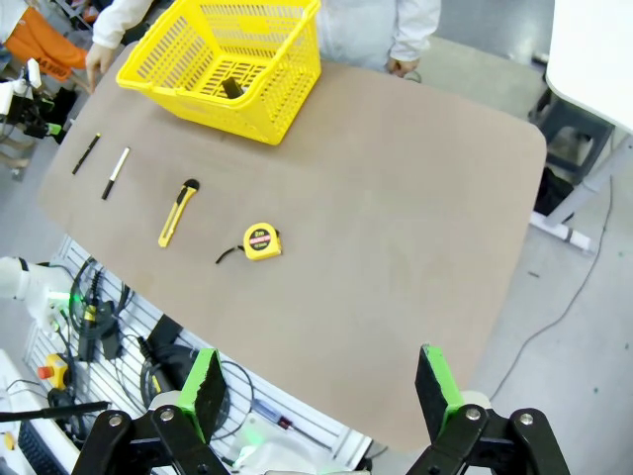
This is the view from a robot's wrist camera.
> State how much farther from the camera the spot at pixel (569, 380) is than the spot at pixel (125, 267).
Approximately 49.0 centimetres.
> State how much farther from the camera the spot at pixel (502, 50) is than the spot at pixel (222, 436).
Approximately 95.9 centimetres.
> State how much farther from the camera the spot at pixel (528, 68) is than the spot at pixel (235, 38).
Approximately 89.4 centimetres.
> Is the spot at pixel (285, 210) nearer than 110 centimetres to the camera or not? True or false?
True.
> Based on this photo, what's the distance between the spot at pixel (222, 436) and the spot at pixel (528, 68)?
Approximately 214.9 centimetres.
